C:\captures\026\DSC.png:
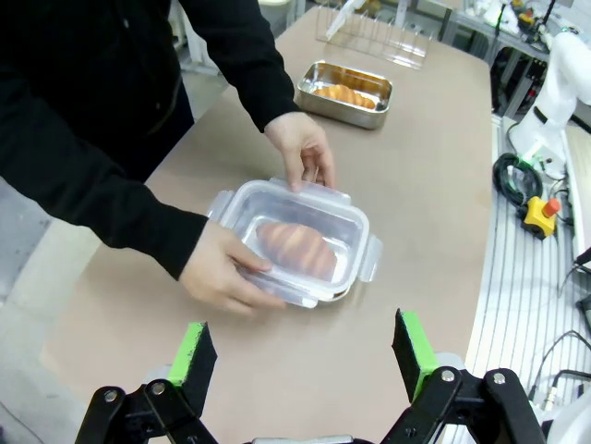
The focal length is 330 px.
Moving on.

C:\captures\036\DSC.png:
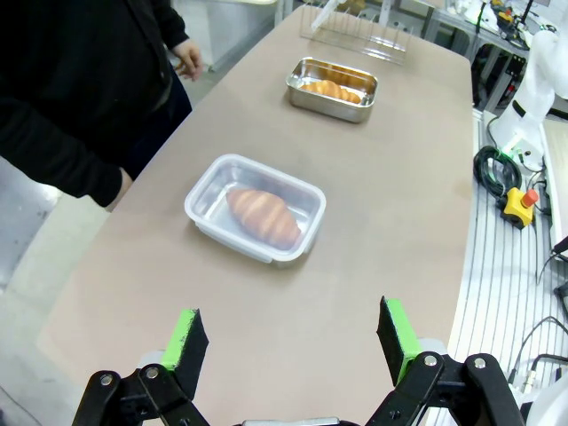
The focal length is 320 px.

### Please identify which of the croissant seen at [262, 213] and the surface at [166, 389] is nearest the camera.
The surface at [166, 389]

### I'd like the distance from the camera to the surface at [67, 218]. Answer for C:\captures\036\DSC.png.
152 centimeters

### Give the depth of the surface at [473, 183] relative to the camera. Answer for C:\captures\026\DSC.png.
59 centimeters

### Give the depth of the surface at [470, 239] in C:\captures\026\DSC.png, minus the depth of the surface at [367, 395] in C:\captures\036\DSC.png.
14 centimeters

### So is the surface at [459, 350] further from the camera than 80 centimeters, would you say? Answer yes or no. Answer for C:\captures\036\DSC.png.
No

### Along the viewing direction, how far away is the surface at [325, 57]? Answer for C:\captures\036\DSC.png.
77 centimeters

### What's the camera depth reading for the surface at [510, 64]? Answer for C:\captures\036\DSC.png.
157 centimeters

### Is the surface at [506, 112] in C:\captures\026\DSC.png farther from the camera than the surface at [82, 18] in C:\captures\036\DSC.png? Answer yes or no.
Yes

